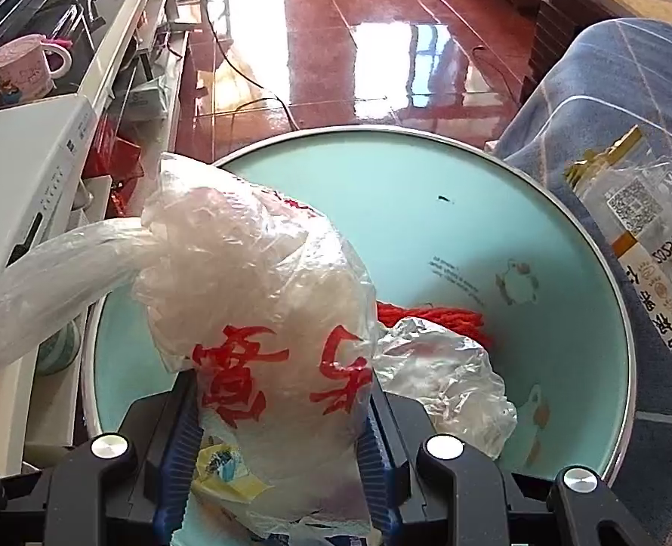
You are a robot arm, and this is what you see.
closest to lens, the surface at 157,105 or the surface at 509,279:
the surface at 509,279
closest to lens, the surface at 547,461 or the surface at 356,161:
the surface at 547,461
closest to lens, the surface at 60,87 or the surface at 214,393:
the surface at 214,393
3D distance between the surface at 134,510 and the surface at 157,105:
105.0 cm
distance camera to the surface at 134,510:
6.3 cm
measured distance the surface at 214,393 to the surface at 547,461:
17.0 cm
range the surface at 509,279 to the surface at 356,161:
10.7 cm
